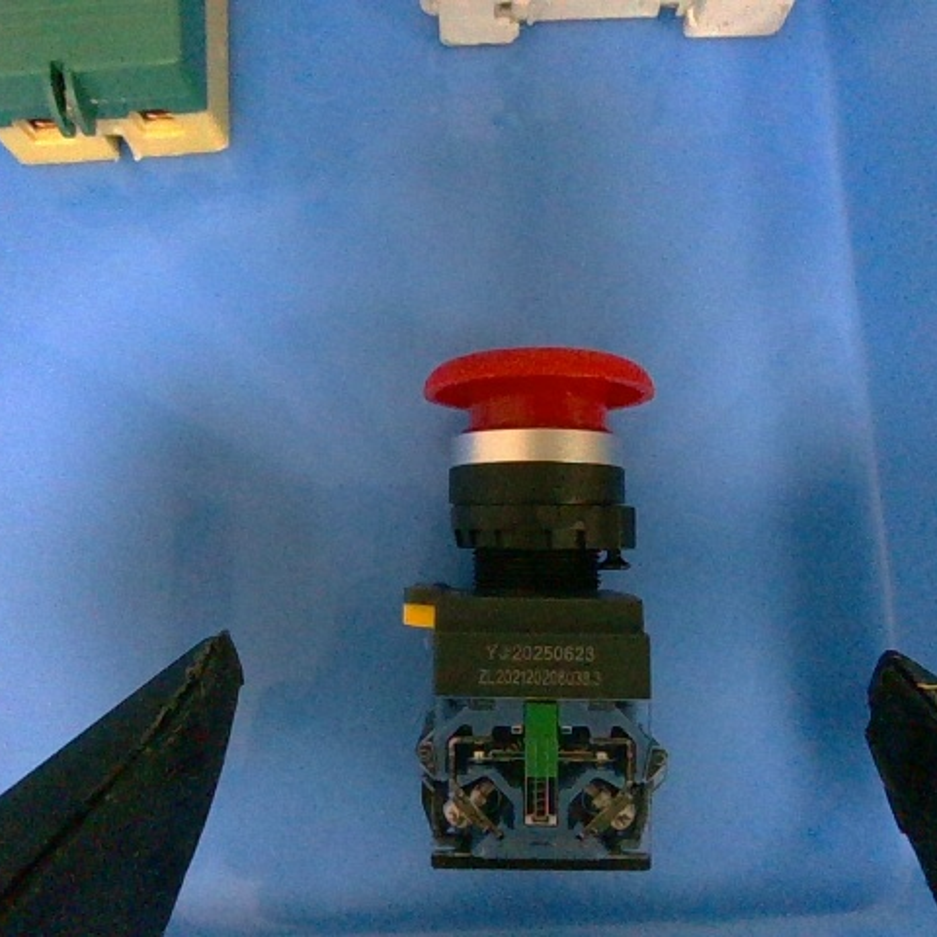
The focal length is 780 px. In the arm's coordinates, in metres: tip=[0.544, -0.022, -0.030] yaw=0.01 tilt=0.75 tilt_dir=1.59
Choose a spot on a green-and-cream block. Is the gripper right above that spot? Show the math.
Green-and-cream block: pixel (84, 81)
Going straight down, the gripper lands at: (532, 646)
Offset right in the picture ≈ -0.078 m
Offset up in the picture ≈ 0.095 m
Picture right, in the arm's axes = (cos(yaw), sin(yaw)) = (cos(0.01), sin(0.01)) = (1.000, 0.010)
Picture up, in the arm's axes = (-sin(yaw), cos(yaw)) = (-0.010, 1.000)
Move = offset right × picture right + offset up × picture up = -0.078 × (1.000, 0.010) + 0.095 × (-0.010, 1.000) = (-0.079, 0.094) m
Target = tip + move = (0.544, -0.022) + (-0.079, 0.094) = (0.465, 0.072) m
Distance to move = √((-0.079)² + 0.094²) = 0.123 m
Lined up (within 0.02 m)? 0.123 ≥ 0.02, so no
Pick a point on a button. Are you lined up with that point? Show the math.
Button: pixel (535, 588)
Going straight down, the gripper lands at: (532, 646)
Offset right in the picture ≈ 0.000 m
Offset up in the picture ≈ 0.008 m
Picture right, in the arm's axes = (cos(yaw), sin(yaw)) = (cos(0.01), sin(0.01)) = (1.000, 0.010)
Picture up, in the arm's axes = (-sin(yaw), cos(yaw)) = (-0.010, 1.000)
Move = offset right × picture right + offset up × picture up = 0.000 × (1.000, 0.010) + 0.008 × (-0.010, 1.000) = (0.000, 0.008) m
Target = tip + move = (0.544, -0.022) + (0.000, 0.008) = (0.544, -0.014) m
Distance to move = √(0.000² + 0.008²) = 0.008 m
Lined up (within 0.02 m)? 0.008 < 0.02, so yes
